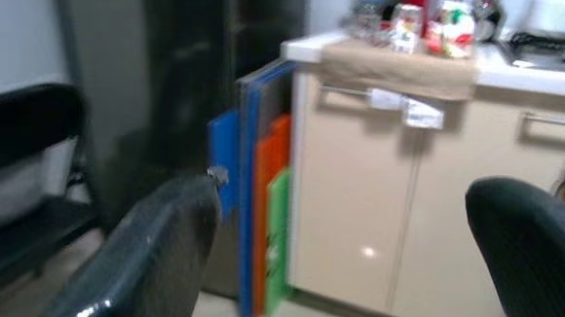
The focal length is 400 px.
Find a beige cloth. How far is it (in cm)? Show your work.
Position in the image: (357, 65)
Endpoints: (321, 59), (475, 81)
Apparent span = √((475 - 321)² + (81 - 59)²) = 156 px
Physical span ≈ 31.8 cm
Depth = focal length · physical span / apparent span = 400 · 31.8 / 156 = 81.5 cm
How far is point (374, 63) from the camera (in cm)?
83.3
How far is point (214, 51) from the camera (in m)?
0.911
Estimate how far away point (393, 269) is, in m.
0.998
